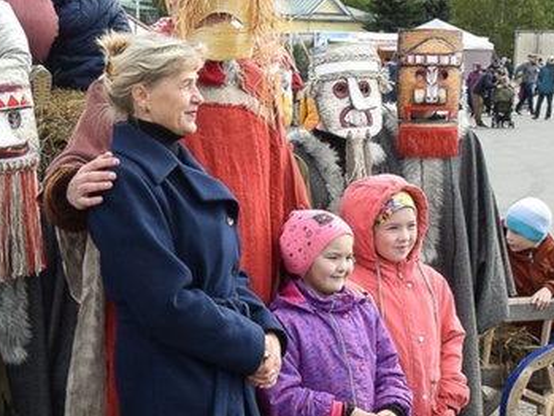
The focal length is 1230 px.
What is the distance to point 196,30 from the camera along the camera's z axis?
12.7ft

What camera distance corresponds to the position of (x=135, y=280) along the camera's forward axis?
3.07 m

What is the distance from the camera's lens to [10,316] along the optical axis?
368 cm

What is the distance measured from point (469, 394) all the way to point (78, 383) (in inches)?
60.4

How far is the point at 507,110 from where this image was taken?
102 ft

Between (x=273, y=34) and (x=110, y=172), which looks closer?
(x=110, y=172)

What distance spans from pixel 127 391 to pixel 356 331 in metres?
0.85

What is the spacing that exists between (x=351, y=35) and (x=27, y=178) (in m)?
1.68

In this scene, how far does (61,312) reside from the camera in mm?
3888

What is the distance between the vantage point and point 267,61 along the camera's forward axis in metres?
4.01

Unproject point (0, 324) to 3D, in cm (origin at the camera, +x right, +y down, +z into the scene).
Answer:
(-84, 36, 368)

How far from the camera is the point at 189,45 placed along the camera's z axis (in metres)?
3.32

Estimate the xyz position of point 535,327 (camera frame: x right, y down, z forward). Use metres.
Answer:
(1.19, 0.56, 5.96)

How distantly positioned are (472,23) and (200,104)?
67.3 metres

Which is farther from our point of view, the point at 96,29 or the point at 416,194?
the point at 96,29

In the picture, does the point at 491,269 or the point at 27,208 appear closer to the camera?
the point at 27,208

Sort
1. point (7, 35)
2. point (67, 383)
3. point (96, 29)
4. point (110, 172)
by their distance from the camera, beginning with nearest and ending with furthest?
1. point (110, 172)
2. point (67, 383)
3. point (7, 35)
4. point (96, 29)

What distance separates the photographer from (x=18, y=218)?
3622 millimetres

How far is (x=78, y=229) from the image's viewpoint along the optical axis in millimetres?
3354

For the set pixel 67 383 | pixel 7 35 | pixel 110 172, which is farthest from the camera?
pixel 7 35

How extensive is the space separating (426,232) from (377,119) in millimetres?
469

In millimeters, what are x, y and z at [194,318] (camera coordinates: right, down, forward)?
(-206, 276, 3074)

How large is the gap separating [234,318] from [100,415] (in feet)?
1.90
